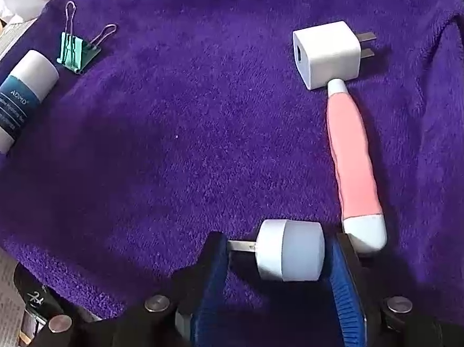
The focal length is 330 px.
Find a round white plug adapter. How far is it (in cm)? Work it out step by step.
Position in the image: (291, 250)
Edges: (254, 250), (325, 250)
Size in pixels = 325 - 254 = 71 px
Real size ≈ 2.5 cm
Distance from the camera = focal length · real size / size in pixels = 330 · 2.5 / 71 = 11.6 cm
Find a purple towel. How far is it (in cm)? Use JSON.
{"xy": [191, 126], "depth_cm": 17.0}
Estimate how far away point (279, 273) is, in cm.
11.0
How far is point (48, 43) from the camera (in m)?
0.224
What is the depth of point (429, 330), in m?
0.065
